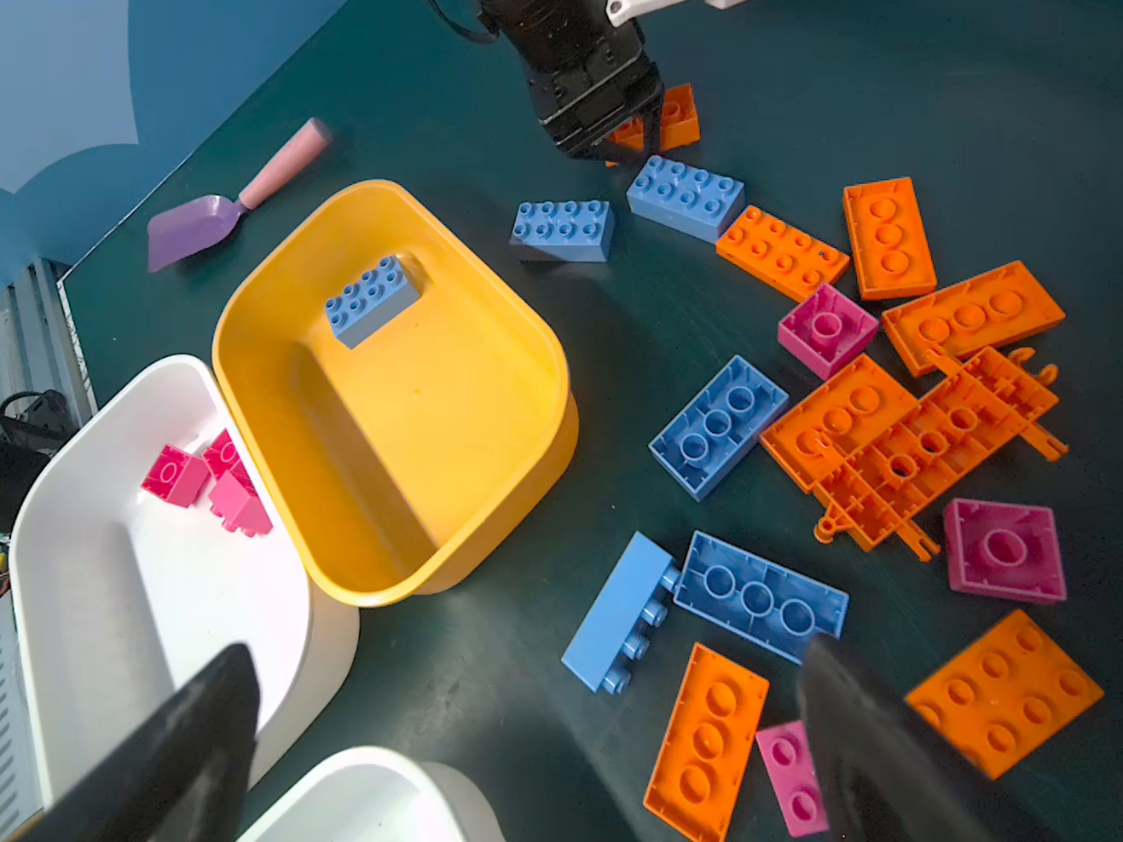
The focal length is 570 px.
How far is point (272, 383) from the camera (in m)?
0.396
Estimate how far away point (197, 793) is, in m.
0.081
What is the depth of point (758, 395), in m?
0.292
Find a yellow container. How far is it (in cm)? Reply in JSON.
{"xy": [412, 438], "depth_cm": 36.6}
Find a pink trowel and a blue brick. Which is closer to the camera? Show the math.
Pink trowel: pixel (196, 225), depth ≈ 54.2 cm
Blue brick: pixel (708, 438), depth ≈ 28.5 cm
Comparison: 28.5 < 54.2
Closer: blue brick
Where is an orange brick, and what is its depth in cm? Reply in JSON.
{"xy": [702, 761], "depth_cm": 23.8}
